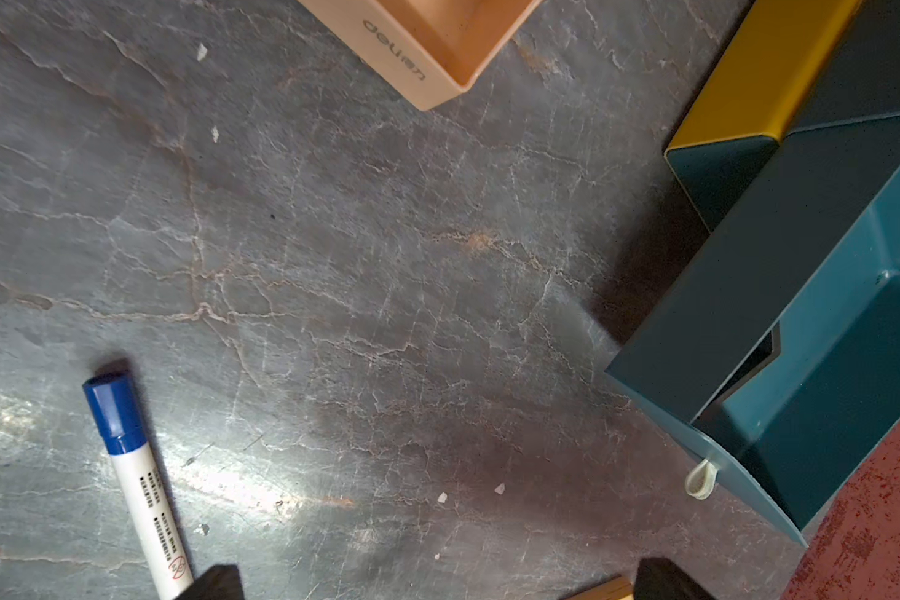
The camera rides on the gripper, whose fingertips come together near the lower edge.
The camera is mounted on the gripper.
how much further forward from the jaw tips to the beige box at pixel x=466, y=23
7.7 inches
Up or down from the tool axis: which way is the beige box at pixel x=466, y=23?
up
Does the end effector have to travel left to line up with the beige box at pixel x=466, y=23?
no
